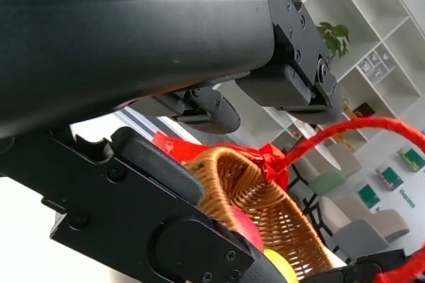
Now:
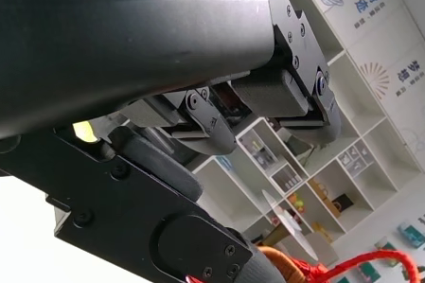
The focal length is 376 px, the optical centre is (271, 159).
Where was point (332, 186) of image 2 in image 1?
[353, 96]
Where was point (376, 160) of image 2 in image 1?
[398, 65]
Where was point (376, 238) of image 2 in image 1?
[399, 145]
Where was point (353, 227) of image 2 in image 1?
[375, 135]
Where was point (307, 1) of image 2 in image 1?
out of view
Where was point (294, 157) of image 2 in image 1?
hidden
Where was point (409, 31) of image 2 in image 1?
out of view
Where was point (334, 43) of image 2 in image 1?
out of view
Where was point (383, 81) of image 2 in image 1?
out of view
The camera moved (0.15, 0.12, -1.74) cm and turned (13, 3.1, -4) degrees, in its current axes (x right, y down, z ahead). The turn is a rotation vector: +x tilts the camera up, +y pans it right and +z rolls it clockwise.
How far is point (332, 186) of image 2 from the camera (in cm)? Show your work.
In image 1: (353, 96)
Lens distortion: small
Corrected for the turn = (353, 96) rotated by (-13, -3.1, 4) degrees = (332, 187)
Shift in y = 187 − 186 = 1 px, too small to triangulate
Depth ≈ 427.1 cm
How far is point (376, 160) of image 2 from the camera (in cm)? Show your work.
In image 1: (398, 65)
Lens distortion: small
Corrected for the turn = (398, 65) rotated by (-13, -3.1, 4) degrees = (376, 161)
Shift in y = 161 − 160 = 1 px, too small to triangulate
Depth ≈ 410.7 cm
